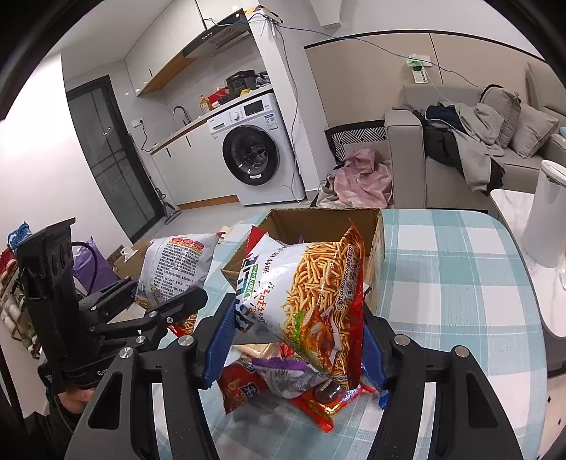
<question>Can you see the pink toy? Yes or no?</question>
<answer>no</answer>
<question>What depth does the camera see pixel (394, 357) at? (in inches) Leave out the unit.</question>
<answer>2.7</answer>
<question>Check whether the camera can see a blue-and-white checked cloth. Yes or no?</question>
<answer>yes</answer>
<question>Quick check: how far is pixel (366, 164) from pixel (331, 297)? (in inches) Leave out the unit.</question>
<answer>74.5</answer>
